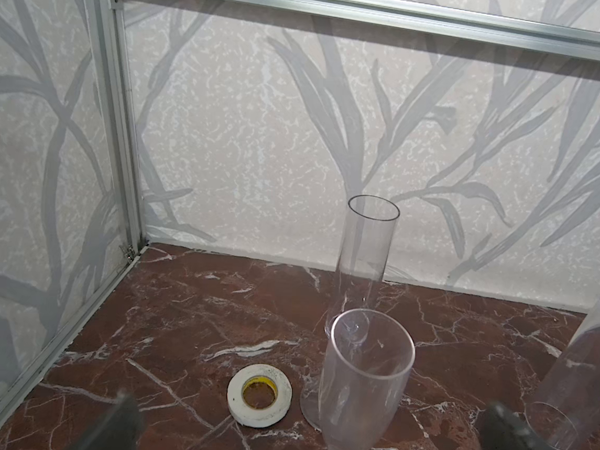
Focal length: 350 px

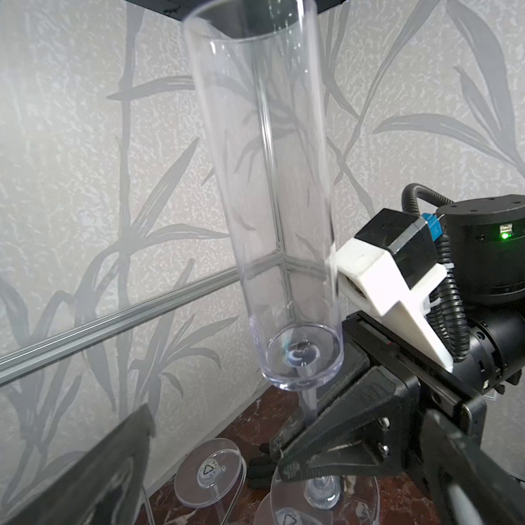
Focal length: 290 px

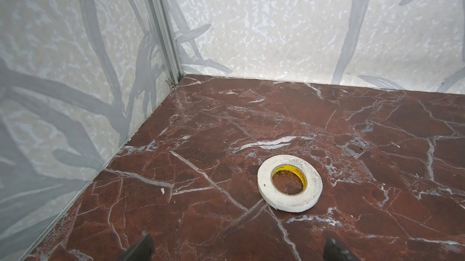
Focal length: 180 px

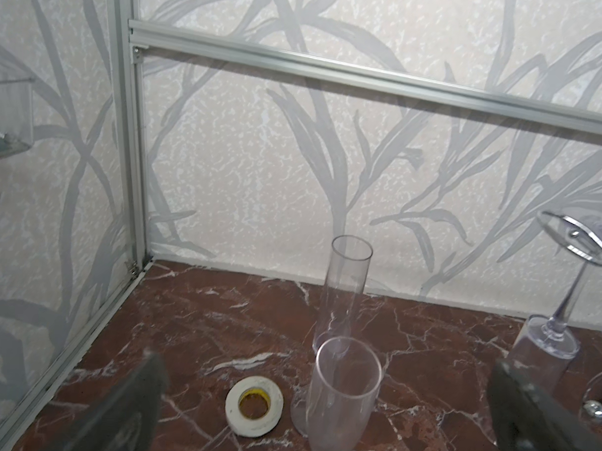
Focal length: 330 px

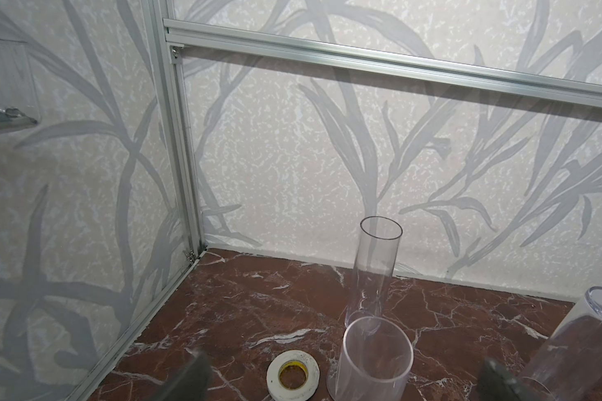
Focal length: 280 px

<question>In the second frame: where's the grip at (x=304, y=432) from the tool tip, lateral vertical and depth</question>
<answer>It's 13 mm to the right, 65 mm down and 45 mm forward.</answer>
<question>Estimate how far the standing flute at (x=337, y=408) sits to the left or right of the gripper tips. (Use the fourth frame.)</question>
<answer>Roughly 13 mm to the right.</answer>
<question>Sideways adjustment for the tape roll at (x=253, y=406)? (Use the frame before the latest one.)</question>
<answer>88 mm to the left to line up with the tape roll at (x=253, y=406).</answer>
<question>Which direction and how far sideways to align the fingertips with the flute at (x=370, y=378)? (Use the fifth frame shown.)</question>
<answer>22 mm to the right to line up with the flute at (x=370, y=378).</answer>
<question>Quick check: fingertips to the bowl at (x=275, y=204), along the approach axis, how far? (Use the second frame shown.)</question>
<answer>About 47 mm along the axis.</answer>
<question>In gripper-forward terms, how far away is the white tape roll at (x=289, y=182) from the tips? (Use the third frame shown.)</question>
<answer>Estimated 113 mm.</answer>
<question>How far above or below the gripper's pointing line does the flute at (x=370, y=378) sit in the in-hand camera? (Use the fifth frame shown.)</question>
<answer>Jog 89 mm down.</answer>
